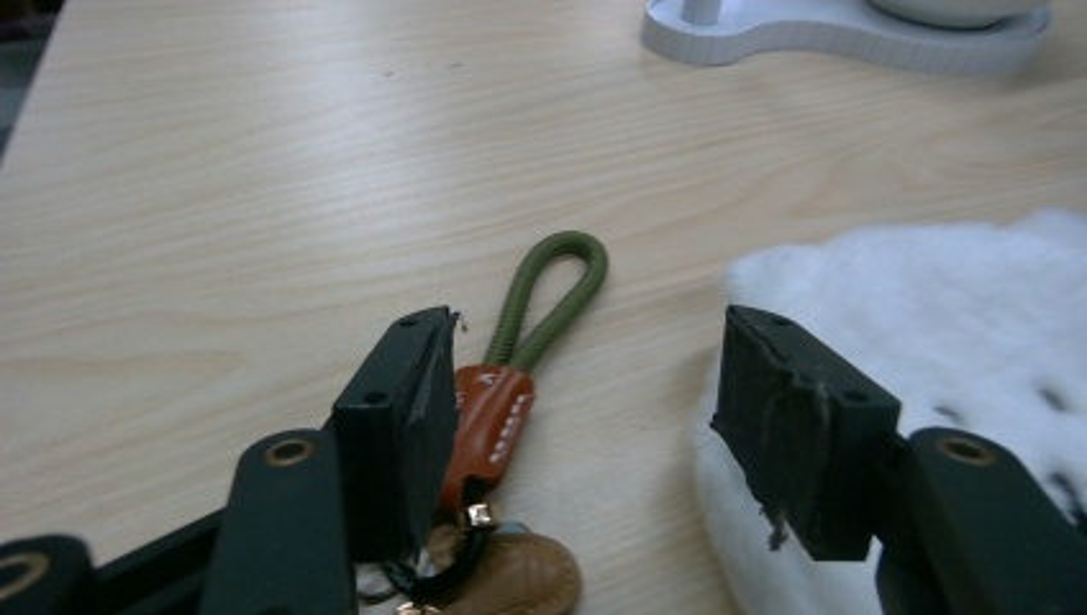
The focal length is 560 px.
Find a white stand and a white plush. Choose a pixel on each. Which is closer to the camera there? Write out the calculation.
White stand: at (847, 32), depth ≈ 29.9 cm
White plush: at (924, 308), depth ≈ 14.8 cm
Compare the depths: 14.8 < 29.9
Closer: white plush
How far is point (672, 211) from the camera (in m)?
0.21
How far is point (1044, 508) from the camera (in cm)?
5.6
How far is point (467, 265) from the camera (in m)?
0.19
